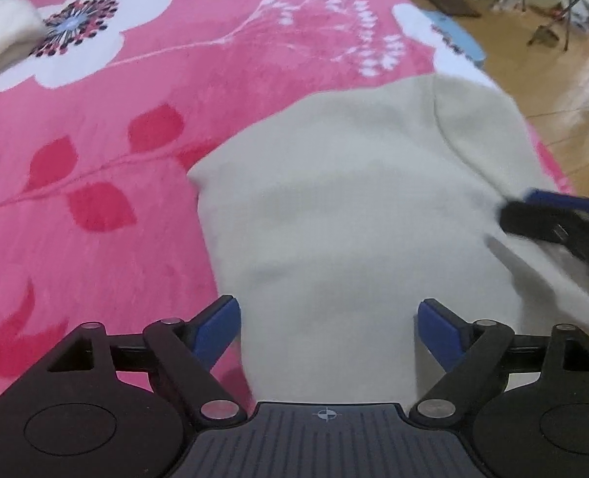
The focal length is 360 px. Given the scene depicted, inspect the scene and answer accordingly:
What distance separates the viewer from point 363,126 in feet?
0.656

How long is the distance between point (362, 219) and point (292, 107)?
3.20 inches

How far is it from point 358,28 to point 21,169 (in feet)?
1.154

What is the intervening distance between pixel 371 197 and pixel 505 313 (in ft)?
0.305

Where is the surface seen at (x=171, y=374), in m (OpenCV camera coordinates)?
(-0.028, 0.031, 0.076)

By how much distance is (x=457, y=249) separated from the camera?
0.578 feet

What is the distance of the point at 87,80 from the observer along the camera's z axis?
0.934 feet

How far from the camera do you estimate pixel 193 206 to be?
0.235 metres

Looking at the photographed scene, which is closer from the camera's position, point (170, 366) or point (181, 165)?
point (170, 366)

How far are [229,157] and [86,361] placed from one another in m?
0.134

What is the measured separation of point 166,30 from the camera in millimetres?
320

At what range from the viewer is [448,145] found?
224 millimetres

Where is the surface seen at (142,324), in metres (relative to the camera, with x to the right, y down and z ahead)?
(-0.090, 0.051, 0.199)

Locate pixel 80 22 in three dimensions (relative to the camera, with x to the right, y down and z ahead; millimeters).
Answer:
(-266, -252, 327)

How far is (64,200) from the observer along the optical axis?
22.9 centimetres

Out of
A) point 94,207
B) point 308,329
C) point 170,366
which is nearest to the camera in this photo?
point 170,366

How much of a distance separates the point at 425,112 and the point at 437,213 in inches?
3.57

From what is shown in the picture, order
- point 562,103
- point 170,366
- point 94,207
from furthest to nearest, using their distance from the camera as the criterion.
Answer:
point 562,103
point 94,207
point 170,366

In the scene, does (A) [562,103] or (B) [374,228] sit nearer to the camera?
(B) [374,228]

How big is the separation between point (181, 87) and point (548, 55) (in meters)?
1.927

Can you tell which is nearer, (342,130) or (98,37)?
(342,130)

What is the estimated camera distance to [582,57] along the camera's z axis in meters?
1.453

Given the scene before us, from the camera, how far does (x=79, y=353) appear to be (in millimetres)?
84
